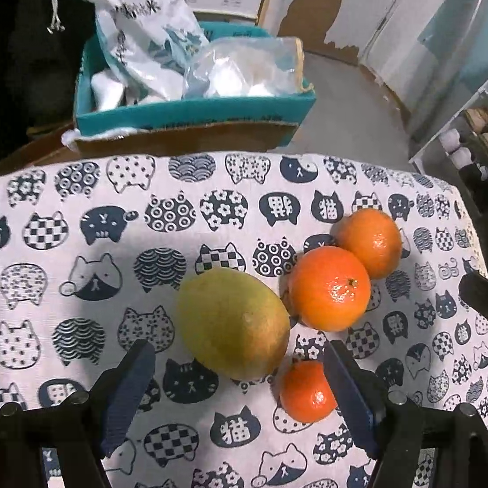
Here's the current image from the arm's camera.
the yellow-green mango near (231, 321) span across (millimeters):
72
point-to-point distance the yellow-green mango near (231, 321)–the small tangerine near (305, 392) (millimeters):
78
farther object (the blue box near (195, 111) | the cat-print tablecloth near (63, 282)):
blue box
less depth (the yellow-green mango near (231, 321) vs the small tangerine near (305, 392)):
yellow-green mango
